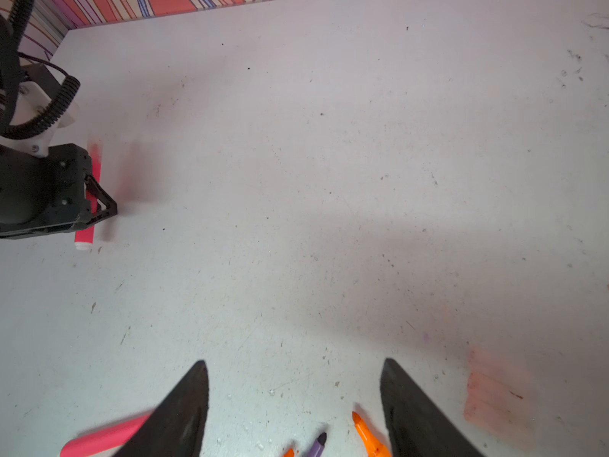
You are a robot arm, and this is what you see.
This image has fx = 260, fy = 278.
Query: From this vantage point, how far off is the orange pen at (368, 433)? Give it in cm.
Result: Around 18.8 cm.
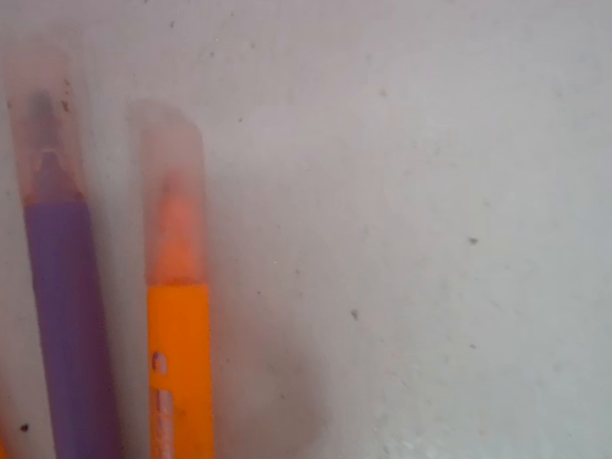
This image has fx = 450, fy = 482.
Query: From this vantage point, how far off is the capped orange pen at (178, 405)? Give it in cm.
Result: Around 10.1 cm.
